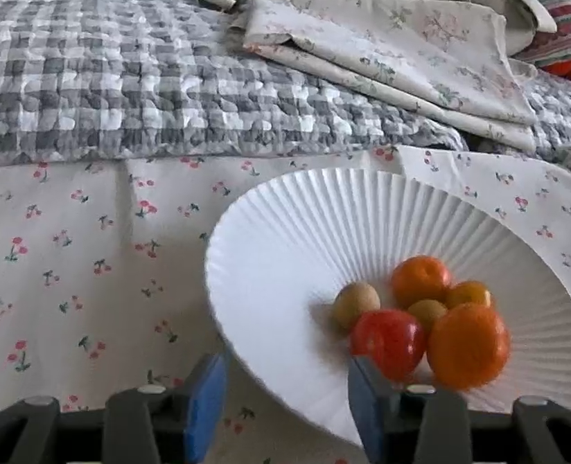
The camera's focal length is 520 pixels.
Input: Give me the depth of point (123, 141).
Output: About 35.8 cm.
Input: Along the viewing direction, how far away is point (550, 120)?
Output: About 52.1 cm.
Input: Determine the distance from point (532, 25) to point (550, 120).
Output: About 15.0 cm.
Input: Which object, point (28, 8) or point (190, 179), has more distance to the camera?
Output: Point (28, 8).
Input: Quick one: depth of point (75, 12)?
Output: About 44.3 cm.
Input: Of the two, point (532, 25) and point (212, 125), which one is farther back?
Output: Point (532, 25).
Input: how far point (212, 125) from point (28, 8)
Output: About 27.1 cm.
